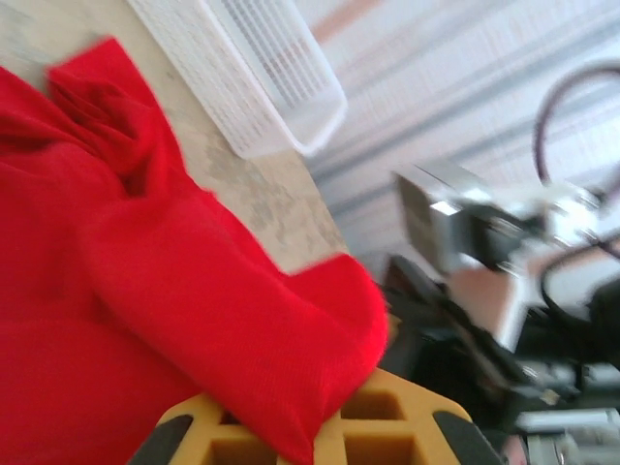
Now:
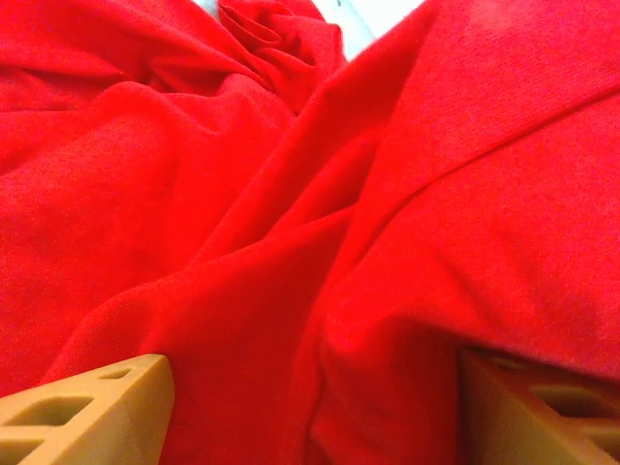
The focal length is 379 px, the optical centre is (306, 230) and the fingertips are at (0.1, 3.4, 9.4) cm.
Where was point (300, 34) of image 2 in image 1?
[127, 114]
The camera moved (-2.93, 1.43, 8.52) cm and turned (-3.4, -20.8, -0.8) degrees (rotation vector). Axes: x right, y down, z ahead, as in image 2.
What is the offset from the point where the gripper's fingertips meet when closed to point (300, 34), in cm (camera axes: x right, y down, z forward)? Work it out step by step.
Match in image 1: (127, 114)
Lens distortion: small
With the camera's turn undone = (127, 114) rotated by (3.4, 20.8, 0.8) degrees = (276, 100)
Parallax in y = 100 - 34 = 66 px
Pixels from centre = 100 - 230 = -130 px
Depth = (focal length · move down - pixels from centre · move ahead) / parallax = (379 · 1.43 - (-130) · 8.52) / 66 = (541.97 - (-1107.6)) / 66 = 1649.57 / 66 = 25.0 cm
Right of the camera = (x - centre x) · depth / focal length = (300 - 306) · 25.0 / 379 = -0.4 cm
Down from the camera = (y - centre y) · depth / focal length = (34 - 230) · 25.0 / 379 = -12.9 cm
From the fingertips = (right, down, depth) - fingertips = (-0.4, -12.9, 25.0) - (0.1, 3.4, 9.4) = (-0.5, -16.3, 15.6) cm
Between the fingers? no
